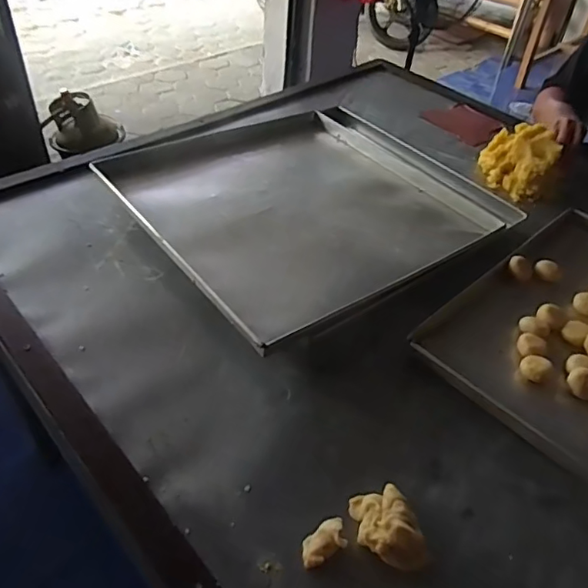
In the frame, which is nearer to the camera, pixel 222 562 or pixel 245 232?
pixel 222 562

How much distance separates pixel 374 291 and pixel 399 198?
28.9 centimetres

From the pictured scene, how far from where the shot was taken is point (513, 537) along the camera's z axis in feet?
1.833

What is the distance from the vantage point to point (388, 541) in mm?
516

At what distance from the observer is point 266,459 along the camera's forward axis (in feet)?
1.995

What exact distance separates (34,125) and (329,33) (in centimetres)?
129.5

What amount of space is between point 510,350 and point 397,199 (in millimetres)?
360

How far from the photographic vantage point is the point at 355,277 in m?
0.785

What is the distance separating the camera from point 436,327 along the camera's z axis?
29.01 inches

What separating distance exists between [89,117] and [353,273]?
1687 millimetres

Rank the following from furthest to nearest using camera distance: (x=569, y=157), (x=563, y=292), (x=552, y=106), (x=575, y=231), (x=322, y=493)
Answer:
(x=552, y=106) > (x=569, y=157) > (x=575, y=231) > (x=563, y=292) > (x=322, y=493)

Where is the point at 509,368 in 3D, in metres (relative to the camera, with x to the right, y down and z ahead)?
(0.290, 0.100, 0.721)

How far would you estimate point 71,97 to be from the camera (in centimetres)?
203.6

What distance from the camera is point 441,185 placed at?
3.311 ft

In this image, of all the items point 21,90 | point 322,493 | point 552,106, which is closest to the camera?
point 322,493

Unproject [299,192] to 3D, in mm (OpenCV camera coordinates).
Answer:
(10, -183, 963)

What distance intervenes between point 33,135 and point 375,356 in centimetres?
216.1

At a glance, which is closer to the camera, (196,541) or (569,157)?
(196,541)

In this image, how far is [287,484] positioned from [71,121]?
1.902m

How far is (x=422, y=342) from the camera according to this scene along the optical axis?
0.721 m

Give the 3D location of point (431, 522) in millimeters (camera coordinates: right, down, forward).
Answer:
(144, 239, 560)

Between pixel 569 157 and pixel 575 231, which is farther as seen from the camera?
pixel 569 157

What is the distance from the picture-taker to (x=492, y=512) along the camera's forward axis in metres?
0.575
